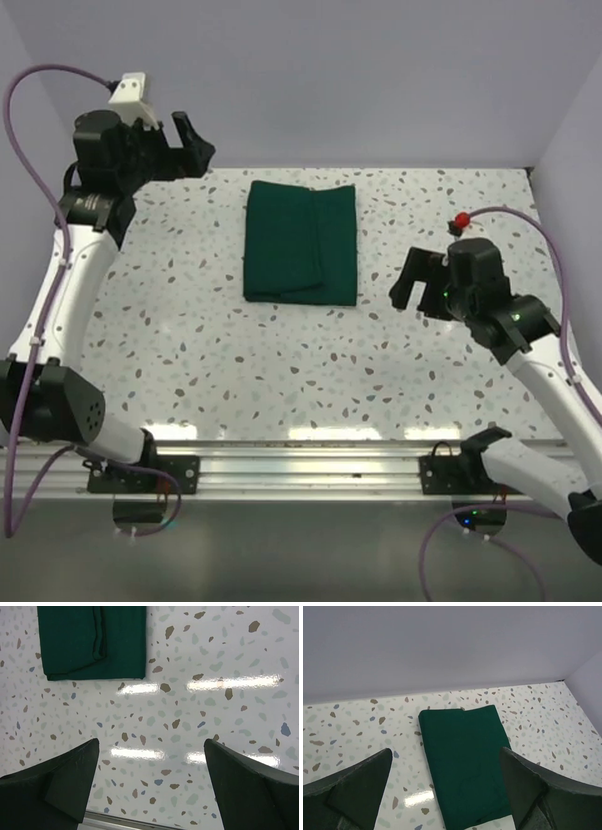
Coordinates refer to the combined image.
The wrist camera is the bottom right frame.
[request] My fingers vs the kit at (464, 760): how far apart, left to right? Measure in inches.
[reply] Around 1.4 in to the right.
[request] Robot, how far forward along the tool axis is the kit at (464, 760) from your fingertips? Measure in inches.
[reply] Estimated 6.9 in.
